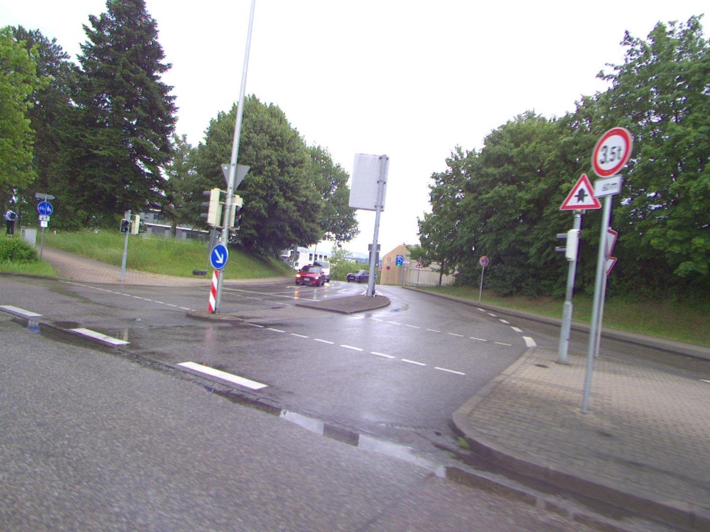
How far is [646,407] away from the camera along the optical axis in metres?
6.51

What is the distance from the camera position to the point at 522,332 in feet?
50.1

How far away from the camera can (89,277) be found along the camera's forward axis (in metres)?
19.4

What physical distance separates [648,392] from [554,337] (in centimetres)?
745

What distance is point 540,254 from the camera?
28.6 m

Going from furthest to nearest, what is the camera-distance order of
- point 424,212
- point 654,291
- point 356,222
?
point 356,222 → point 424,212 → point 654,291

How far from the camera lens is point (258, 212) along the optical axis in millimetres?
35690

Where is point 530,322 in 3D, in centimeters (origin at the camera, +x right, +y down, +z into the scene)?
(813, 251, 2049)

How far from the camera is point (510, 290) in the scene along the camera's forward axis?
3245 centimetres

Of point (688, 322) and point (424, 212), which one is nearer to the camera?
point (688, 322)

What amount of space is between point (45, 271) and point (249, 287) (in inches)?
382

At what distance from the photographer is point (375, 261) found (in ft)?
82.2

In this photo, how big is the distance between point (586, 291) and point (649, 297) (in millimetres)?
4097

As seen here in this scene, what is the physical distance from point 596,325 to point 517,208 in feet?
30.2

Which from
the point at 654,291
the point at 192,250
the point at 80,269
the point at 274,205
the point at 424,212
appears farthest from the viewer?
the point at 424,212

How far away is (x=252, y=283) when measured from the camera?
2754 centimetres

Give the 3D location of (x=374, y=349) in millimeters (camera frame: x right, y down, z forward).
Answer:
(405, 1662, 9079)

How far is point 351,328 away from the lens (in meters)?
11.7

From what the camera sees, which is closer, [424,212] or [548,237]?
[548,237]

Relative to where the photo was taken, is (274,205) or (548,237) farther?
(274,205)

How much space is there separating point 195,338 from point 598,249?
26012 mm

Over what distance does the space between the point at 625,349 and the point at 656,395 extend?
8254 millimetres

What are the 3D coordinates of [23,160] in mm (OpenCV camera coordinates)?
(-20033, -6155, 26036)
